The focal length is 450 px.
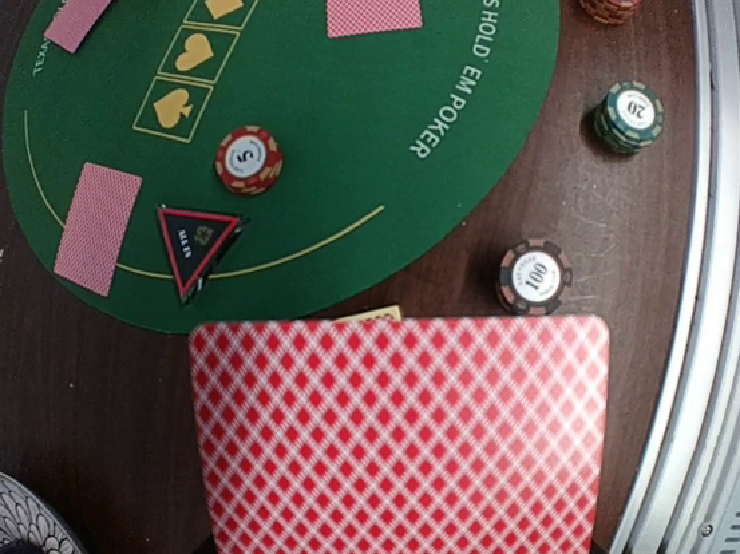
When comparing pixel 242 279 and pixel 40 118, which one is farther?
pixel 40 118

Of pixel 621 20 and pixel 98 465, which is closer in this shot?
pixel 621 20

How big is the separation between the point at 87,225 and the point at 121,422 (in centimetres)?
14.6

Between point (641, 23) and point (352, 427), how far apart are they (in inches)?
13.54

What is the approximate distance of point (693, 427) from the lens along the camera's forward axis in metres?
0.233

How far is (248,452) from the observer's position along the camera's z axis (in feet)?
0.201

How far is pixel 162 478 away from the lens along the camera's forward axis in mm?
277

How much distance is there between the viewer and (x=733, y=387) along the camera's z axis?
0.750ft

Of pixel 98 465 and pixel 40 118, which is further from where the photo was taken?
pixel 40 118

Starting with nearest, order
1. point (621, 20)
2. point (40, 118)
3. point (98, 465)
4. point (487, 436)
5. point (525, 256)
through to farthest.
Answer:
1. point (487, 436)
2. point (525, 256)
3. point (621, 20)
4. point (98, 465)
5. point (40, 118)

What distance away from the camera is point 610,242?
0.816 ft

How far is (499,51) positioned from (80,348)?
362mm

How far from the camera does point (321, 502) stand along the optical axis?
0.061m

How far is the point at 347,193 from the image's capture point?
0.877ft

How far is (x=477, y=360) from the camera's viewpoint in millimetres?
59

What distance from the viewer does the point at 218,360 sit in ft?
0.202

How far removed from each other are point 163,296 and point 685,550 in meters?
0.411

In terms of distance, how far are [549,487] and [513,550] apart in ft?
0.040

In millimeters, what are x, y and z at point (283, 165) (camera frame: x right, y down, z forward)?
(-55, -70, 273)

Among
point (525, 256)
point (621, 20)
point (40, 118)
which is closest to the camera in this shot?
point (525, 256)

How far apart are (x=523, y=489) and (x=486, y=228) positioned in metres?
0.213

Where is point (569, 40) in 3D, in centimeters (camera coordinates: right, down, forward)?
(13.2, -16.3, 25.7)

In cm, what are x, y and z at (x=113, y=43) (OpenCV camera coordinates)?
(-21.3, -19.4, 29.9)
